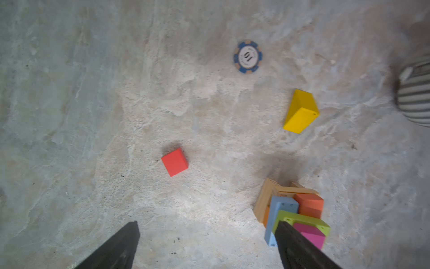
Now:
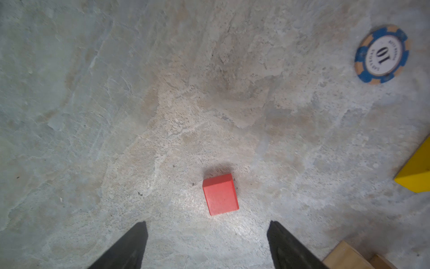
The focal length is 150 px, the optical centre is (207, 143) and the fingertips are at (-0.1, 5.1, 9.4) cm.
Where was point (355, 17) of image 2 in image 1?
[226, 39]
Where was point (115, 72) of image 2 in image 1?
[92, 97]
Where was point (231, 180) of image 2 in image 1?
[180, 151]
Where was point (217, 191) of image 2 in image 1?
[170, 159]
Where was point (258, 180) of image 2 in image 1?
[199, 148]
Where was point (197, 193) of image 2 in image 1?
[161, 166]
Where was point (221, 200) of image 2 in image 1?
[177, 166]
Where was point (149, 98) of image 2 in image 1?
[116, 109]
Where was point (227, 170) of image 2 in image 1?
[177, 145]
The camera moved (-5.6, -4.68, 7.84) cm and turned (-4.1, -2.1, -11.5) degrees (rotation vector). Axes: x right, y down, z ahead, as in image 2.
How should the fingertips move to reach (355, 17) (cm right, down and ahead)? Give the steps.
Same point in image 1: (226, 39)
Lens distortion: small
With the camera's turn undone = (226, 39) rotated by (4.1, 2.1, 11.5) degrees = (256, 28)
Parallax in x = 256 - 355 = -99 px
Pixels from centre = 256 - 207 = 49 px
Depth = (focal length * move right - pixels from centre * move ahead) / parallax = (150 * (-5.6) - 49 * 7.84) / (-99) = (-840 - 384.16) / (-99) = -1224.16 / (-99) = 12.4 cm
Right of the camera ~ 12.1 cm
Down from the camera ~ -9.7 cm
Offset = (right, down, depth) - fingertips = (12.1, -9.7, 12.4) - (-0.1, 5.1, 9.4) = (12.2, -14.8, 3.0) cm
Would the fingertips close on that exact spot? no
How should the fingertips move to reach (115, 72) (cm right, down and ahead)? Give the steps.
Same point in image 1: (92, 97)
Lens distortion: small
With the camera's turn undone = (92, 97) rotated by (4.1, 2.1, 11.5) degrees = (110, 65)
Parallax in y = 65 - 72 = -7 px, too small to triangulate
Estimated depth ~ 13.5 cm
Right of the camera ~ -8.2 cm
Down from the camera ~ -6.0 cm
Offset = (right, down, depth) - fingertips = (-8.2, -6.0, 13.5) - (-0.1, 5.1, 9.4) = (-8.1, -11.1, 4.1) cm
Would the fingertips close on that exact spot? no
